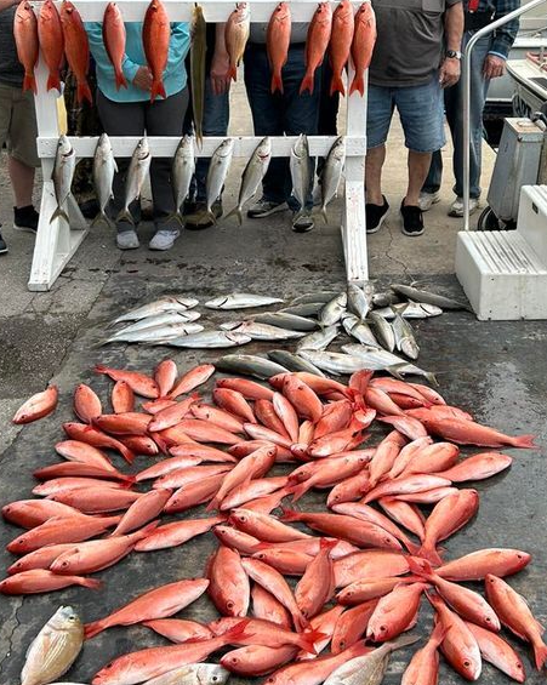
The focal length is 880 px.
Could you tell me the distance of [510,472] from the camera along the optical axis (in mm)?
3373

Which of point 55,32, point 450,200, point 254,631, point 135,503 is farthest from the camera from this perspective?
point 450,200

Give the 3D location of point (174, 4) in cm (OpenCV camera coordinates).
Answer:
(-56, -188, 476)

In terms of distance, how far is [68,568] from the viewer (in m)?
2.88

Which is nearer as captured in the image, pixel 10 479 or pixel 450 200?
pixel 10 479

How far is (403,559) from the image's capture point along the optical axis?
9.41ft

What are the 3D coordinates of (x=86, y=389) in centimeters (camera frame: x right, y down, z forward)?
(-81, 20, 386)

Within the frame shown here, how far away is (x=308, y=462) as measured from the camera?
135 inches

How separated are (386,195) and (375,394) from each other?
308 cm

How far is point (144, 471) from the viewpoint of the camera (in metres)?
3.40

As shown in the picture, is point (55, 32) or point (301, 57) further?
point (301, 57)

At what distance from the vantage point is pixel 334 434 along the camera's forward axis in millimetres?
3535

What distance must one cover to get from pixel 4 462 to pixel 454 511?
1.74 meters

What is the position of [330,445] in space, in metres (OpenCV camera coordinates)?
(0.22, 0.40, 3.46)

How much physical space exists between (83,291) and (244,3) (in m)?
1.85

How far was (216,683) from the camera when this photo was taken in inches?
95.5

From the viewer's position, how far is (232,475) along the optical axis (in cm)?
327

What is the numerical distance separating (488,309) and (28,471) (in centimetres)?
240

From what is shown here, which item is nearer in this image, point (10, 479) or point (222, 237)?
point (10, 479)

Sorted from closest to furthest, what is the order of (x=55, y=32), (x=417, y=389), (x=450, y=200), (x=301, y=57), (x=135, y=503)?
(x=135, y=503), (x=417, y=389), (x=55, y=32), (x=301, y=57), (x=450, y=200)

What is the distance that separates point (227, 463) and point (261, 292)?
5.66 feet

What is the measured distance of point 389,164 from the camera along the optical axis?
7.38 m

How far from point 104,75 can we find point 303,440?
9.16ft
